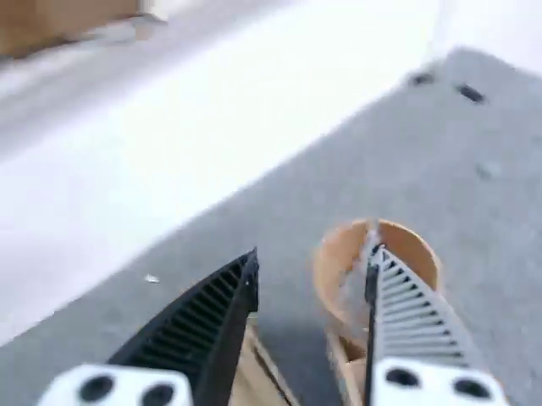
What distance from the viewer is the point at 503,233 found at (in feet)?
1.40

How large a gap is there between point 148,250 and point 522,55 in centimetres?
84.2

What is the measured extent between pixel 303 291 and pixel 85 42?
0.32 m

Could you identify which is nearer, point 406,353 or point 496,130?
point 406,353

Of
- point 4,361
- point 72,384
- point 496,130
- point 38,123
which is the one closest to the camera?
point 72,384

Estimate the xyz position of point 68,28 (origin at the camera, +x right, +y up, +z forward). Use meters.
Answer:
(-0.174, 0.148, 0.327)

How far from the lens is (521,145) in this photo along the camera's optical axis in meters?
0.50

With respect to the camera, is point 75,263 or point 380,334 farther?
point 75,263

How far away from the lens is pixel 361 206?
0.49 m

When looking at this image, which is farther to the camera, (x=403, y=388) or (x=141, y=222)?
(x=141, y=222)

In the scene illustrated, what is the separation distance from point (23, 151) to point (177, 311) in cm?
35.6

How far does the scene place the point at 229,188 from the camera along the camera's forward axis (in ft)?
1.81

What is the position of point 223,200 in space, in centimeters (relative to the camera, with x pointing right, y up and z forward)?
(-6.7, 0.1, 54.0)

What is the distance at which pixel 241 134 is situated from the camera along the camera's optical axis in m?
0.51

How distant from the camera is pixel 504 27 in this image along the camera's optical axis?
0.71 meters

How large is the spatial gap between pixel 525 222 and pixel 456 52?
366mm

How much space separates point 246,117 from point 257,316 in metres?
0.25

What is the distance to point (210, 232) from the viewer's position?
0.51m

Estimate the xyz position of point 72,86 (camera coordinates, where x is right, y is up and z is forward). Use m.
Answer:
(-0.188, 0.109, 0.362)

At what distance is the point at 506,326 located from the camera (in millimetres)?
365

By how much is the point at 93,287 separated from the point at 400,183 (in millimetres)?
414

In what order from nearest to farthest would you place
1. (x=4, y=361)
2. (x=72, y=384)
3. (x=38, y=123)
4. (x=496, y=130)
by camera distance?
1. (x=72, y=384)
2. (x=38, y=123)
3. (x=4, y=361)
4. (x=496, y=130)

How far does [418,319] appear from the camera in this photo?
0.09 meters
